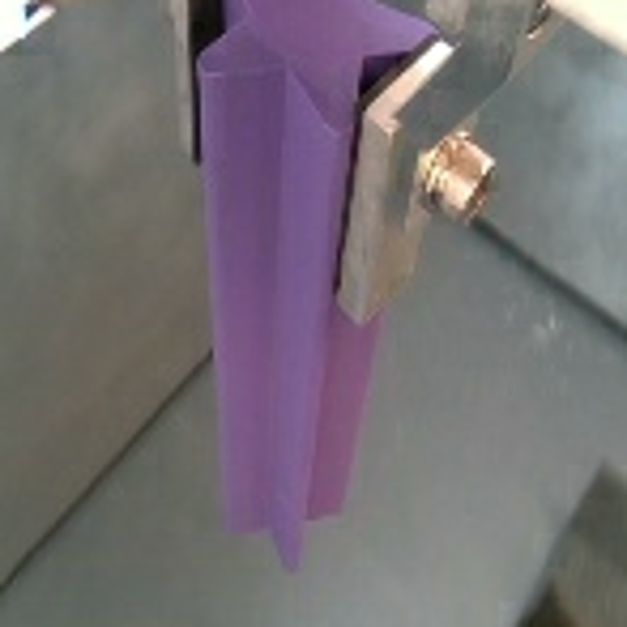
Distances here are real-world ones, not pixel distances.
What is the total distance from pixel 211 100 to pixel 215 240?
27 mm

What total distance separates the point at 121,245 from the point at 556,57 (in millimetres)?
370

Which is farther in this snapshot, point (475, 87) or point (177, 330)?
point (177, 330)

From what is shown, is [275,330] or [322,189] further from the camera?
[275,330]

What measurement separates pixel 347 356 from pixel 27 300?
0.31m

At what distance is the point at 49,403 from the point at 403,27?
14.06 inches

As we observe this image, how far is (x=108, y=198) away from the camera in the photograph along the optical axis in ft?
1.46

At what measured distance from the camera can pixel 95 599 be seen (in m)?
0.41

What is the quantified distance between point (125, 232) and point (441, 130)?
37.4 cm

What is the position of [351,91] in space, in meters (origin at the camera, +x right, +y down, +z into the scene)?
(0.007, -0.029, 0.120)

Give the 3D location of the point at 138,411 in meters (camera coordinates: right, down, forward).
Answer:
(-0.123, 0.052, 0.461)

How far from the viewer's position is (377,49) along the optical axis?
126 mm

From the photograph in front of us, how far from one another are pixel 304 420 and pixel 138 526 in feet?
0.99

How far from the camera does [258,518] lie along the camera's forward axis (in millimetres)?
221

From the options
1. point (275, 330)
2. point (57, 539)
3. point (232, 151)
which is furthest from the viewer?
point (57, 539)

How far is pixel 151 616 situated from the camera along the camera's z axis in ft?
1.33

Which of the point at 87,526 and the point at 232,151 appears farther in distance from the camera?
the point at 87,526

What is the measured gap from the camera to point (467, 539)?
0.45 m

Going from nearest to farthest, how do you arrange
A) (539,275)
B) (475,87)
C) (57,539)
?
1. (475,87)
2. (57,539)
3. (539,275)

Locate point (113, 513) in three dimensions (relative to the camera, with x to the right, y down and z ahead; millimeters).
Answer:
(-135, 101, 436)

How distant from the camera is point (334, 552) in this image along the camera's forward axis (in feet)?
1.44

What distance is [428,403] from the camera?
501 mm

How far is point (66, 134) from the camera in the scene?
42.6cm
